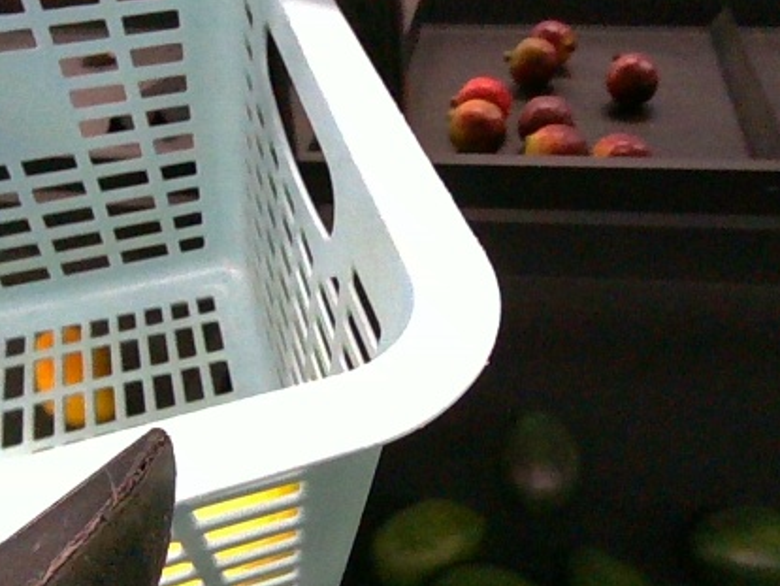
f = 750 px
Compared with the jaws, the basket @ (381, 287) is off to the left.
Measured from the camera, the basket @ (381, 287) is 7.2 inches away.
